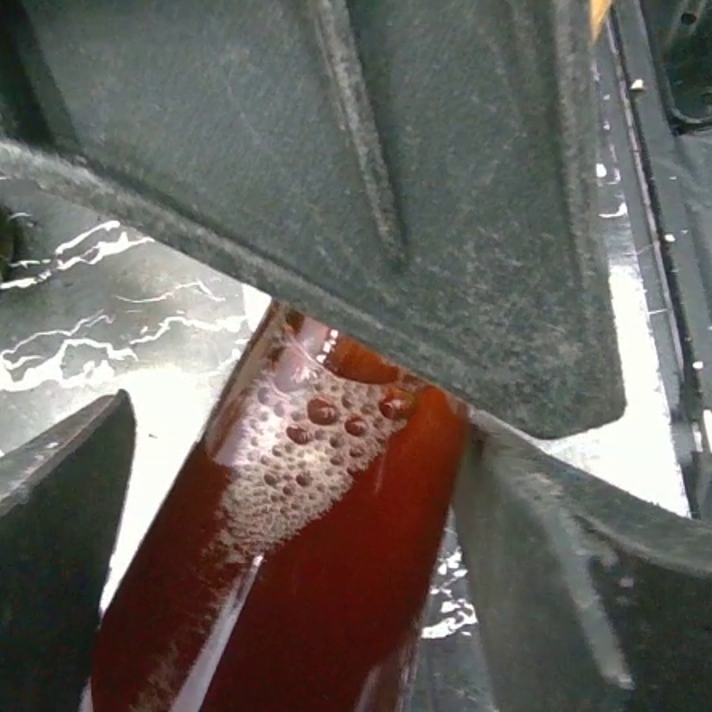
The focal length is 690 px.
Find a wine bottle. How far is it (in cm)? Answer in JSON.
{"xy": [264, 612], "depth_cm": 10.5}
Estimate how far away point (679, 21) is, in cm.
30.1
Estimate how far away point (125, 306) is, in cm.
34.1
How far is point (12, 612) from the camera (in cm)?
8.7
